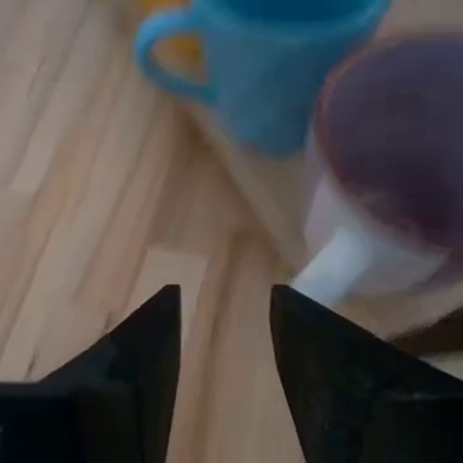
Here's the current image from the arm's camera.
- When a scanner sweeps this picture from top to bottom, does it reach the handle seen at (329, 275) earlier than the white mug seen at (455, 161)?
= no
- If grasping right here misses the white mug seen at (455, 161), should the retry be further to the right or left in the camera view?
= right
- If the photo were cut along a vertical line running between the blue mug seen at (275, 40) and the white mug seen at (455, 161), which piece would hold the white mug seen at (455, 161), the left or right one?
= right
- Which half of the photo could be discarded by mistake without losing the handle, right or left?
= left
